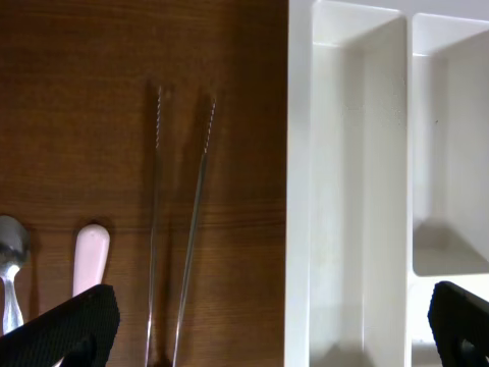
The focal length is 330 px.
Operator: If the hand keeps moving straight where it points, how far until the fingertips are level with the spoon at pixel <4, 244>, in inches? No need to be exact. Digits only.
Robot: 5
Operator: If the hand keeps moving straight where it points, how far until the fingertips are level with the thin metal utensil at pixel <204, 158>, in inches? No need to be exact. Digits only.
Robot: 7
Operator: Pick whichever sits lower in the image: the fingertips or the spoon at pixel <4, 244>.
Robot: The fingertips
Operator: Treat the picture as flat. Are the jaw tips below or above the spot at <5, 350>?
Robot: Above
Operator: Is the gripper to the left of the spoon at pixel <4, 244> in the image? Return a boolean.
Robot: False
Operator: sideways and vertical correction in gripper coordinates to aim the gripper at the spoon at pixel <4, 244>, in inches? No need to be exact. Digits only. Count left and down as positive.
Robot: [+7, +3]
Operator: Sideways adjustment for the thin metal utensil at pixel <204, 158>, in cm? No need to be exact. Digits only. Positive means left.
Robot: +6
